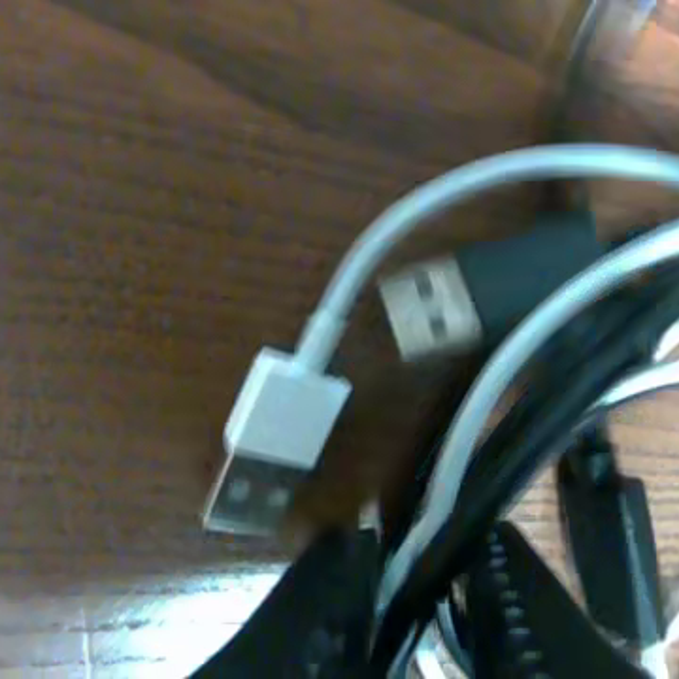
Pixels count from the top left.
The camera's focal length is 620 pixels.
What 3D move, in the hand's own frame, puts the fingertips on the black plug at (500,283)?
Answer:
1.4 centimetres to the right, then 3.8 centimetres up, then 2.0 centimetres forward
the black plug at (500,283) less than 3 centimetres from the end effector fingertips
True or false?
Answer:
false
